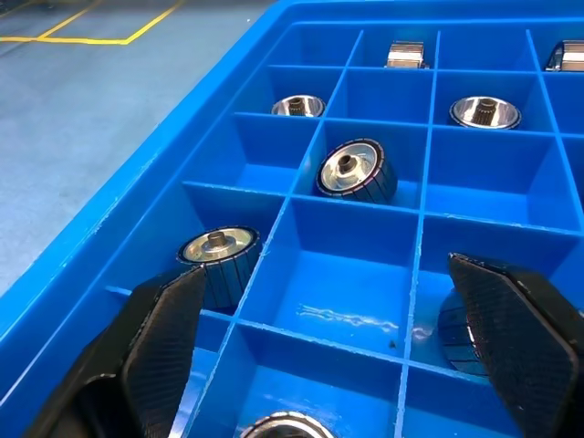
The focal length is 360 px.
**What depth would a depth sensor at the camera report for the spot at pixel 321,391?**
0.138 metres

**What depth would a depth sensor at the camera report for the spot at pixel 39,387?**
0.103 metres

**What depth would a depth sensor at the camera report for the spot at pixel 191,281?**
0.090 metres

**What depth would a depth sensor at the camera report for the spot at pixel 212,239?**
0.161 metres

